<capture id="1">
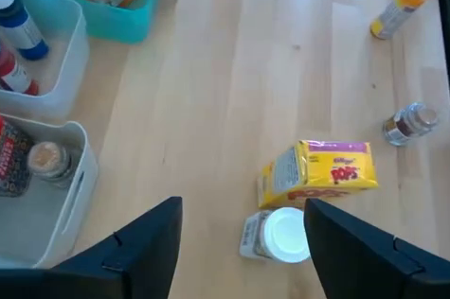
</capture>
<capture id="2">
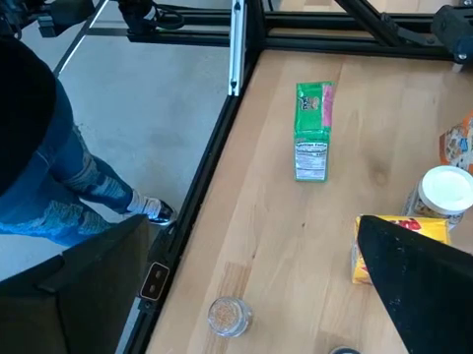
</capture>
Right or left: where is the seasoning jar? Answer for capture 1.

right

